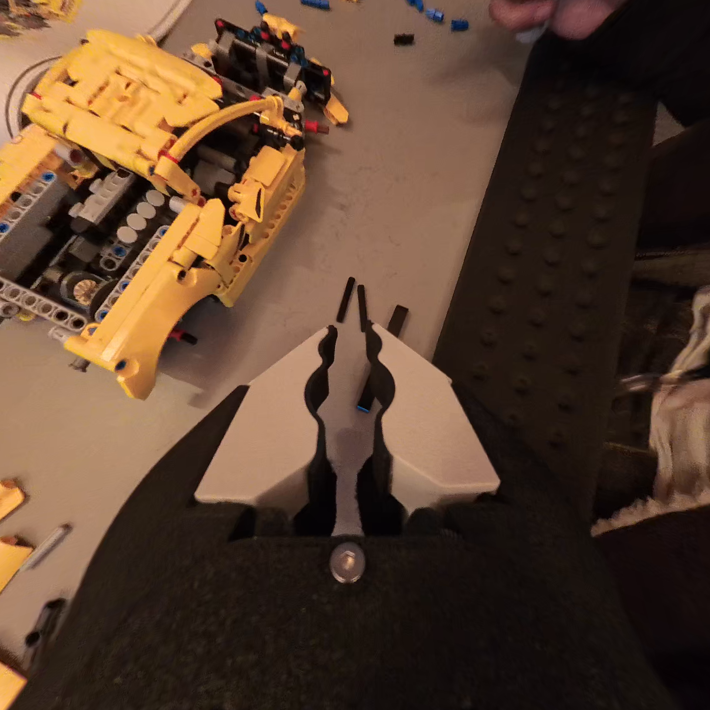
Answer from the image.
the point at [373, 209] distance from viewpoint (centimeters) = 21
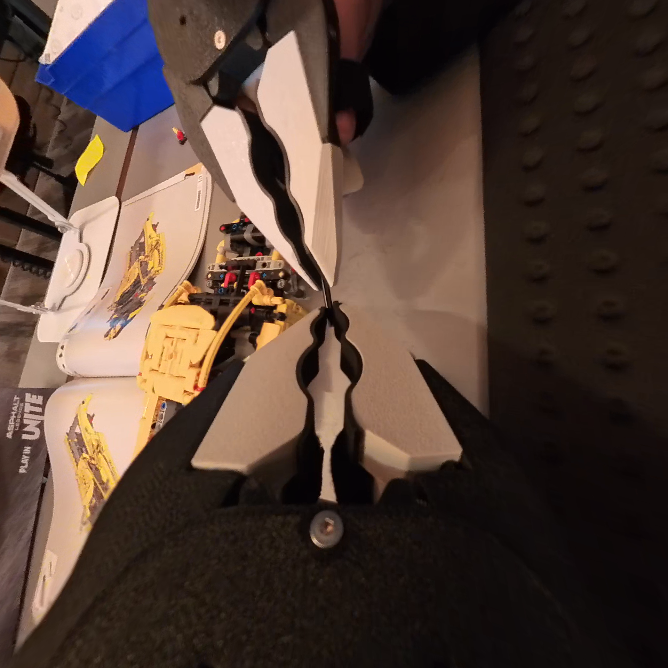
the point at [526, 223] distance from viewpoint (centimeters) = 15
